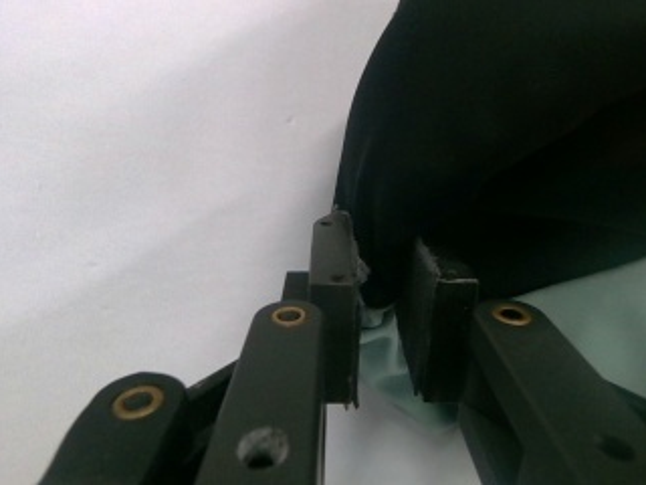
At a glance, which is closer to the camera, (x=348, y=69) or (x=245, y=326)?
(x=245, y=326)

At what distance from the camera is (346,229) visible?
98 mm

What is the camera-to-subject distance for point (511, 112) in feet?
0.237

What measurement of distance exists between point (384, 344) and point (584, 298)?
71 mm

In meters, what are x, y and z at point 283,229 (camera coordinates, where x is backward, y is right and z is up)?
(-0.137, -0.012, 0.004)

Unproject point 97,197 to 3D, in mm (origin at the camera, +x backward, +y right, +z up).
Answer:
(-120, -62, 12)

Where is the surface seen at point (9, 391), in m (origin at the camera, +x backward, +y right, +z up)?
(-0.095, -0.068, -0.032)

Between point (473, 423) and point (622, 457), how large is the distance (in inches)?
1.06

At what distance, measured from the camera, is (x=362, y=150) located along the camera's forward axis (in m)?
0.093

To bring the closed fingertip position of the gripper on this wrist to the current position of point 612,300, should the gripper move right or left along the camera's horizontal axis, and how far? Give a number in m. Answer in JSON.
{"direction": "right", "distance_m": 0.077}

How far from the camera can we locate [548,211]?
8.5cm

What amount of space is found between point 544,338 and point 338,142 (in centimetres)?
11.0

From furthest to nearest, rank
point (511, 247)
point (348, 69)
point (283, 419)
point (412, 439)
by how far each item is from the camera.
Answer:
1. point (348, 69)
2. point (412, 439)
3. point (511, 247)
4. point (283, 419)

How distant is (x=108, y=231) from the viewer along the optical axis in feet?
0.383

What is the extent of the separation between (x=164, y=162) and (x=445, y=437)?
110 millimetres

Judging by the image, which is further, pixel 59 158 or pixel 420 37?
pixel 59 158

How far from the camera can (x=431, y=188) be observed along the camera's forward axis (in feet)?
0.273

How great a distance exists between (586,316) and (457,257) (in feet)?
0.243

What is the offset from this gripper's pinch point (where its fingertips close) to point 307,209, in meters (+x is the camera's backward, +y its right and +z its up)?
(-0.031, -0.016, 0.017)

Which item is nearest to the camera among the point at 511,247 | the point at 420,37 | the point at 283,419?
the point at 283,419

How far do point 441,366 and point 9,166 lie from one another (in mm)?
118

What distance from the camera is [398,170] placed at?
3.35 inches

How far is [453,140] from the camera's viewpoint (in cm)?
7.8

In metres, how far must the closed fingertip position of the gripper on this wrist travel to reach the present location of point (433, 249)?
0.028

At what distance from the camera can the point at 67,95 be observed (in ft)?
0.423

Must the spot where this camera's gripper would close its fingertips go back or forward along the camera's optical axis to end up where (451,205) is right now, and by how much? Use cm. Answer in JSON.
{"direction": "back", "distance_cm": 2.7}
